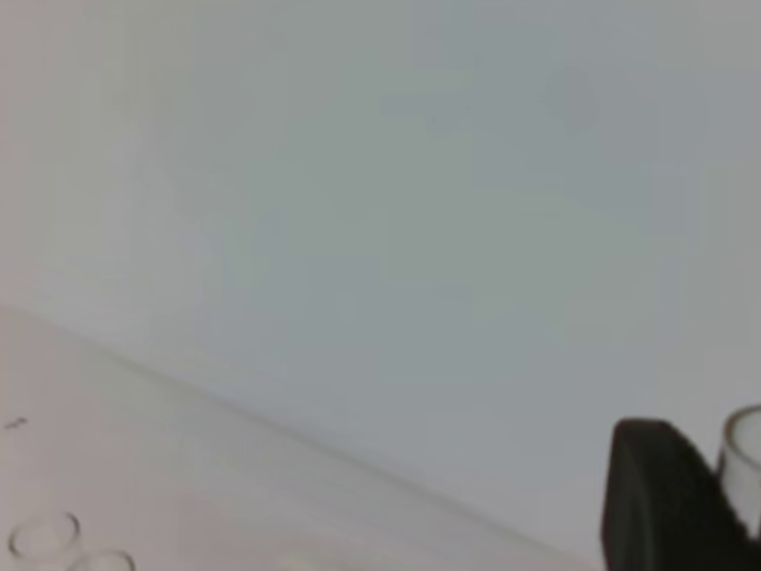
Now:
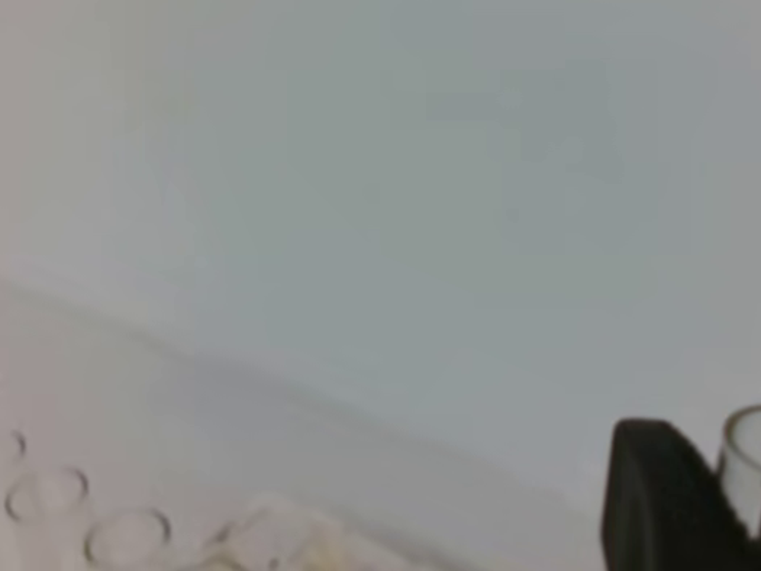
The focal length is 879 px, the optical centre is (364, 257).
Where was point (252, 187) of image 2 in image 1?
[273, 246]
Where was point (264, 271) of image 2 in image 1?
[282, 324]
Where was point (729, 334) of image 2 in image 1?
[723, 407]
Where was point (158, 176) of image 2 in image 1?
[184, 230]
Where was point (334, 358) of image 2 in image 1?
[346, 410]
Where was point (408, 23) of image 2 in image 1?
[423, 104]
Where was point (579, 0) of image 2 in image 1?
[583, 93]
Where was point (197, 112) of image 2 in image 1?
[223, 174]
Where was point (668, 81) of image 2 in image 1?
[667, 171]
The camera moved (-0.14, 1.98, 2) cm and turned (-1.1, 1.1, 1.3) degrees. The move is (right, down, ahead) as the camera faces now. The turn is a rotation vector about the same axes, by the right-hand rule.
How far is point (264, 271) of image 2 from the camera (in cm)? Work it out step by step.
In image 1: (282, 324)
Lens distortion: small
With the camera's turn undone = (282, 324) rotated by (1.1, -1.1, -1.3) degrees = (266, 309)
Parallax in y = 309 - 271 = 38 px
Pixels from centre = 309 - 257 = 52 px
Depth = (focal length * move down - pixels from centre * move ahead) / parallax = (879 * 1.98 - 52 * 2) / 38 = (1740.42 - 104) / 38 = 1636.42 / 38 = 43.1 cm
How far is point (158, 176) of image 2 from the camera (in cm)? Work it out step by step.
In image 1: (184, 230)
Lens distortion: small
With the camera's turn undone = (184, 230) rotated by (1.1, -1.1, -1.3) degrees = (165, 217)
Parallax in y = 217 - 176 = 41 px
Pixels from centre = 217 - 257 = -40 px
Depth = (focal length * move down - pixels from centre * move ahead) / parallax = (879 * 1.98 - (-40) * 2) / 41 = (1740.42 - (-80)) / 41 = 1820.42 / 41 = 44.4 cm
